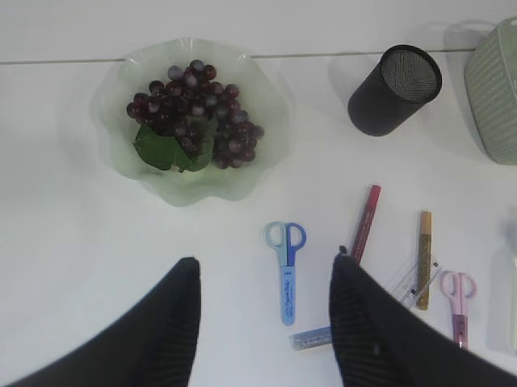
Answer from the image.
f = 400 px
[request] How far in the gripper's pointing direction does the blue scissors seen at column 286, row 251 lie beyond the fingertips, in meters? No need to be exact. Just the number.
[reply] 0.33
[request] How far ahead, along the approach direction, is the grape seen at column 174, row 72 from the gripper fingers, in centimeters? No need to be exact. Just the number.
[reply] 38
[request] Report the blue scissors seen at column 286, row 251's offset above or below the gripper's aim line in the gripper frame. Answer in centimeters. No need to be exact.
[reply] 19 down
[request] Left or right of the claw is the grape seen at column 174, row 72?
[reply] left
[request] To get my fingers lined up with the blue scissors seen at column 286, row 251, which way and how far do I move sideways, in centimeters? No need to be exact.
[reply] 3 right
